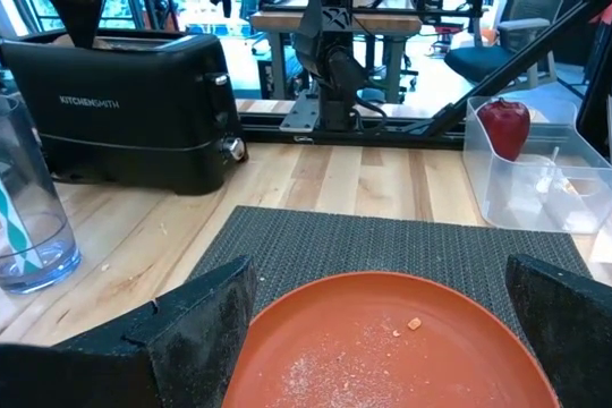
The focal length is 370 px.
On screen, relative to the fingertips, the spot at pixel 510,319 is lower.
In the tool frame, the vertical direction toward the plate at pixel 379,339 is down.
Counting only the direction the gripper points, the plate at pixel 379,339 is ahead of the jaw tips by 122 mm.
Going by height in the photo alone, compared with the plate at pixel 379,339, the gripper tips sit higher.
